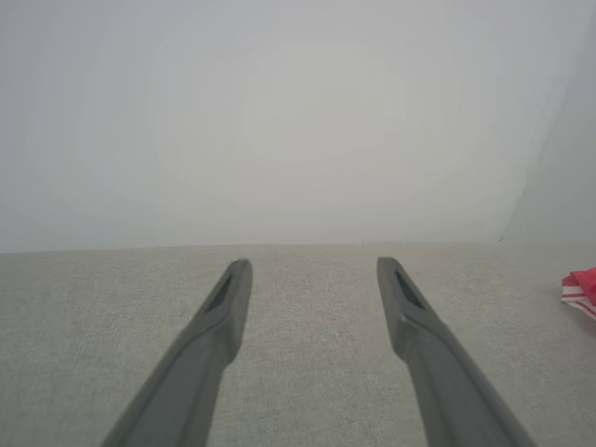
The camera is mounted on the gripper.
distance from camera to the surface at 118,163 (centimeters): 47.2
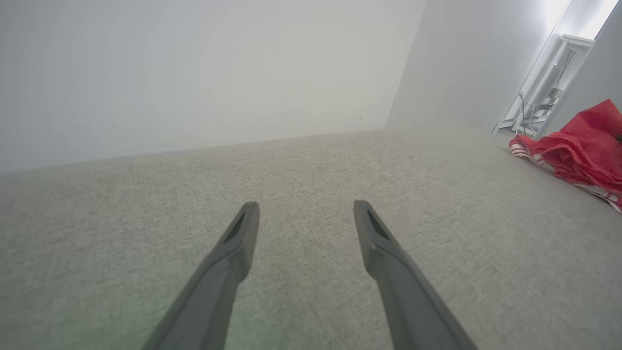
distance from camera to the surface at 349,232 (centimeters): 21.0
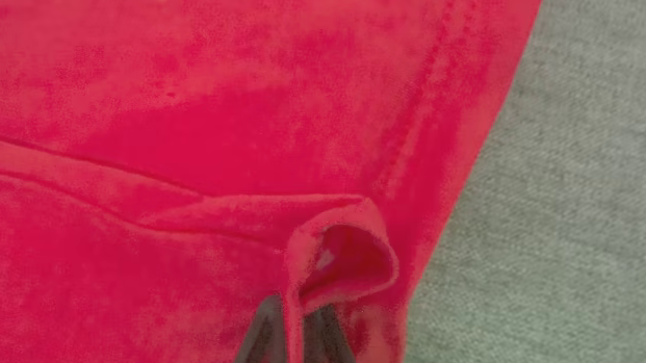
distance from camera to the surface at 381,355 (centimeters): 9.7
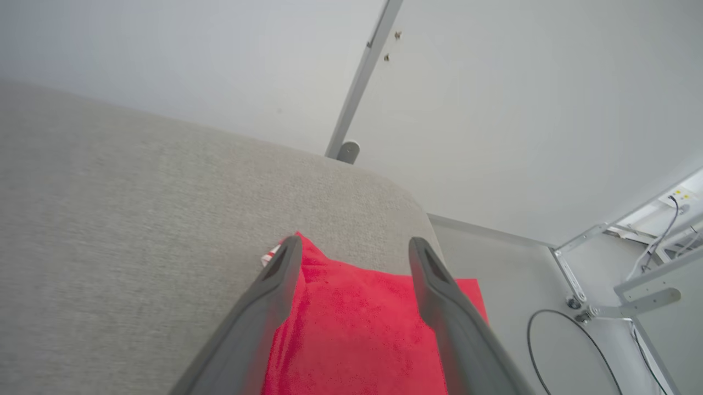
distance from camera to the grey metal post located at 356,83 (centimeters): 49.2
